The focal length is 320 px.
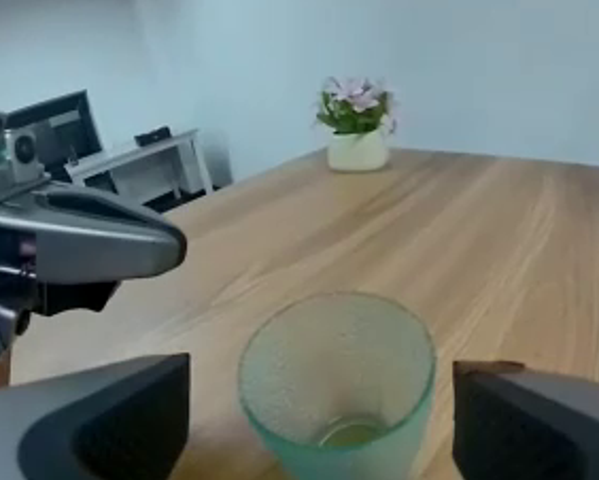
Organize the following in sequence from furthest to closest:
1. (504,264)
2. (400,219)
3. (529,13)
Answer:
(529,13) → (400,219) → (504,264)

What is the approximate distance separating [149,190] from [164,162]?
32.2cm

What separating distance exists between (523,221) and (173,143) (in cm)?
232.4

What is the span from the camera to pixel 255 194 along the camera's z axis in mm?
627

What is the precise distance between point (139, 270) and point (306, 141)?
5.721ft

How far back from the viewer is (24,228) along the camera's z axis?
12.5 cm

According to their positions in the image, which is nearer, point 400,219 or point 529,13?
point 400,219

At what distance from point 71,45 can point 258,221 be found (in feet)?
10.10

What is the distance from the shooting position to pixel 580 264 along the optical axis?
24.2 cm

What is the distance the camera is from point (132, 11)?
2377mm

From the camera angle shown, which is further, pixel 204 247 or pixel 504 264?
pixel 204 247

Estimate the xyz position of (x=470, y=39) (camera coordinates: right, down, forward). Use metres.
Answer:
(0.601, -0.696, 0.909)

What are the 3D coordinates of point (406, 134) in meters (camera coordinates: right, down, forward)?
(0.473, -0.459, 1.317)

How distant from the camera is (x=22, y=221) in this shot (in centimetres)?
12.5

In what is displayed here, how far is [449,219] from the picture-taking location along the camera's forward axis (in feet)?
1.23

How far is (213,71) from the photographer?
84.37 inches

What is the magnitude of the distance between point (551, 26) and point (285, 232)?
104.7cm

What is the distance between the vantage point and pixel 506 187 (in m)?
0.41

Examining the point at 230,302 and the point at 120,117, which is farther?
the point at 120,117

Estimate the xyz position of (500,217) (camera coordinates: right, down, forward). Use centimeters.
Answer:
(24.5, -2.3, 35.1)

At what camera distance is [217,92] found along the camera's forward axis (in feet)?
7.27

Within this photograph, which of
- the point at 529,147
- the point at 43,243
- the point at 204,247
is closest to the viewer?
the point at 43,243

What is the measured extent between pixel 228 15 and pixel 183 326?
212.5 centimetres
